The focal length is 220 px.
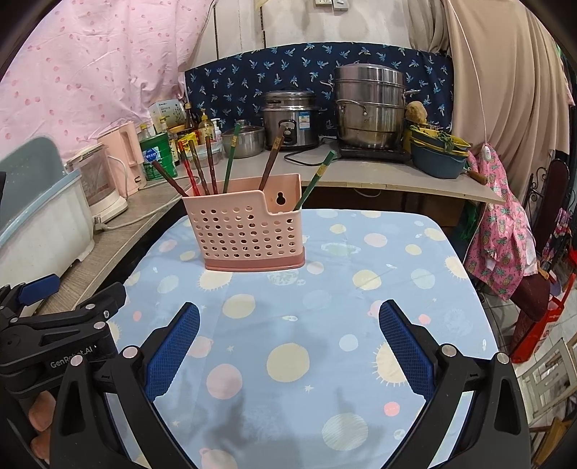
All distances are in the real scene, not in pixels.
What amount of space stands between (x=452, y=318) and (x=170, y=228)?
2.137ft

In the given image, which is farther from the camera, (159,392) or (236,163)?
(236,163)

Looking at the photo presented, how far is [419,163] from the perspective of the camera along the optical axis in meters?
0.675

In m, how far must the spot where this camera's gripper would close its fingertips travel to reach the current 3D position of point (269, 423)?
0.174

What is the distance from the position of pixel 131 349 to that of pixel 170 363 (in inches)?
0.72

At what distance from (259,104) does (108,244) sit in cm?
101.7

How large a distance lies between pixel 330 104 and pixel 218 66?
649mm

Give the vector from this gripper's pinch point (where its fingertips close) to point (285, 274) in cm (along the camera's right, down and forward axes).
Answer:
(-0.8, 1.7, 24.8)

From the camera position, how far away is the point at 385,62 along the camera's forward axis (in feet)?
2.490

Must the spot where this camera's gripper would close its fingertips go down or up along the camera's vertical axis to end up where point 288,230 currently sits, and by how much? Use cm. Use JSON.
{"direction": "up", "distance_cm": 5.5}

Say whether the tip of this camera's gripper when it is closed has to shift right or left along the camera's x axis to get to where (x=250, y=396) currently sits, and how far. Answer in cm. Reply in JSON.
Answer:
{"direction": "left", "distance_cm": 4.8}

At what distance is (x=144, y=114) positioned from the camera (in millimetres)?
785

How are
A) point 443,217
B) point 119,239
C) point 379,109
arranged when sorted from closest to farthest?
1. point 119,239
2. point 379,109
3. point 443,217

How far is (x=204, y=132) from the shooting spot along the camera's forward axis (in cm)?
95.5

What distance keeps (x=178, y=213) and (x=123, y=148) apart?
0.312m

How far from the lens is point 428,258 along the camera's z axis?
1.213 feet

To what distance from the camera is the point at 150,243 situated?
1.644ft

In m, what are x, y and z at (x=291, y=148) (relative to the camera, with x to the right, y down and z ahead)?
(0.008, -0.388, 0.868)

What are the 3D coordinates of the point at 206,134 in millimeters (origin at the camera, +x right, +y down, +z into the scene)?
(-416, -537, 960)

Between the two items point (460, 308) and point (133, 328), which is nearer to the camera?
point (460, 308)

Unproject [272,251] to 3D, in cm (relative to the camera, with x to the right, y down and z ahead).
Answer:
(-2.8, 1.4, 36.9)

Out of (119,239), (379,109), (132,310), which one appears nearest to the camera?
(132,310)

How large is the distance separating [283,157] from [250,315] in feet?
2.208

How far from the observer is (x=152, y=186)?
25.50 inches

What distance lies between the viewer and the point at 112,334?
0.273 metres

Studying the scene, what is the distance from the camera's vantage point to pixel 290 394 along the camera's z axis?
0.704 ft

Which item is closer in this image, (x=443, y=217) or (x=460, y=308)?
(x=460, y=308)
